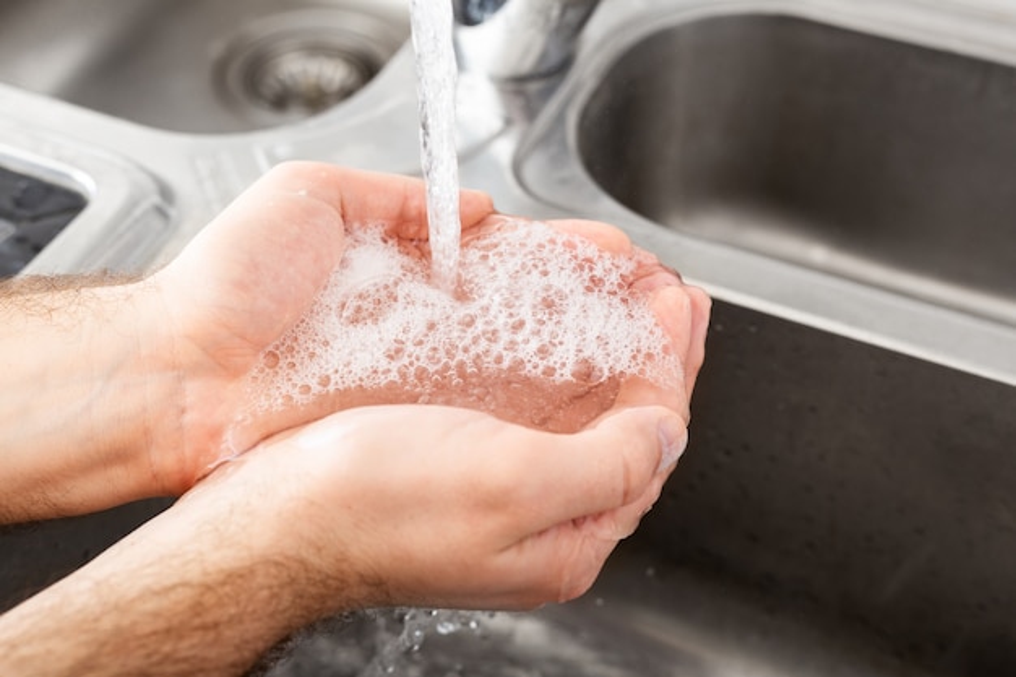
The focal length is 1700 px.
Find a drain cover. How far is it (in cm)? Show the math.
Pixel: (302, 62)
Opposite edges: (218, 86), (403, 34)
Span in the image = √((403 − 218)² + (86 − 34)²) = 192 px
Real span ≈ 11.0 cm
Distance from the camera = focal length × real span ÷ span in the image = 1700 × 11.0 ÷ 192 = 97.4 cm
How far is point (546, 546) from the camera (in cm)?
58.3
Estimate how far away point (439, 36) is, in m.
0.653
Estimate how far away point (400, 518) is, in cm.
57.8
